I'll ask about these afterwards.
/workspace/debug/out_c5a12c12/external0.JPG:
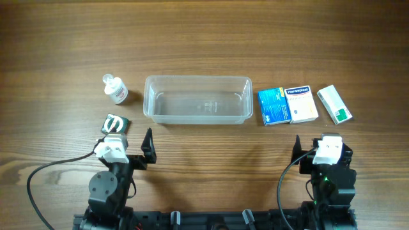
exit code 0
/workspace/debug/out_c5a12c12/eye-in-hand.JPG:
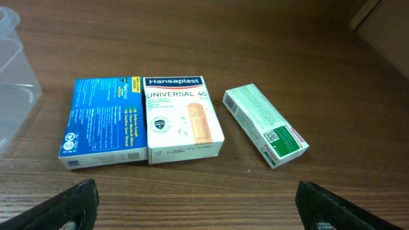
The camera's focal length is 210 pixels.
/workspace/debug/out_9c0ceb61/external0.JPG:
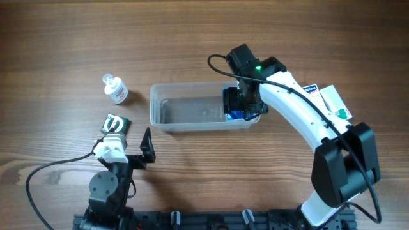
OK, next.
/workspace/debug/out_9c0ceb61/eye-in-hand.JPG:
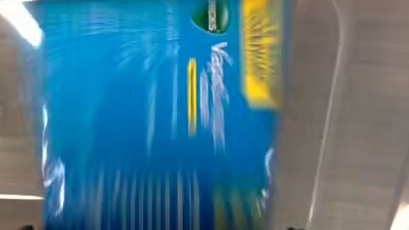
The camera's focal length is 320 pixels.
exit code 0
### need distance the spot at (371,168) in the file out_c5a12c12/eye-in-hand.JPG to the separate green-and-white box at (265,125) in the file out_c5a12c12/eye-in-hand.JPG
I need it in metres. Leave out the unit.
0.168

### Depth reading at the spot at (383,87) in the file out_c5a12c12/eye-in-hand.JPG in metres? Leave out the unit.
0.429

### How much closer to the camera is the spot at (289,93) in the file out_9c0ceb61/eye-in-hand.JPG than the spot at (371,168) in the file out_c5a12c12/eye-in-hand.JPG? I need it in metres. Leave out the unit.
0.118

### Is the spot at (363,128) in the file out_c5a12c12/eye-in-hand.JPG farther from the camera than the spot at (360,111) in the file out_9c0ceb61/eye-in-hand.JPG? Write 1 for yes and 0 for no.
1

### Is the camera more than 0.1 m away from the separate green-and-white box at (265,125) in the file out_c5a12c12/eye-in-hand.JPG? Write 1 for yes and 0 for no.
1

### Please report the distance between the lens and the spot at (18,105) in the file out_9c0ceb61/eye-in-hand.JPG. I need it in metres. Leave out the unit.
0.161

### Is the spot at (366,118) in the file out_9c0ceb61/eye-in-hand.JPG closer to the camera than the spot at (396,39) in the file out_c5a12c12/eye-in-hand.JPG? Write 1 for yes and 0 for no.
1

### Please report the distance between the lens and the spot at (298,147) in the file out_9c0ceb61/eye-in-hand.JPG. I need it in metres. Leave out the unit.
0.175

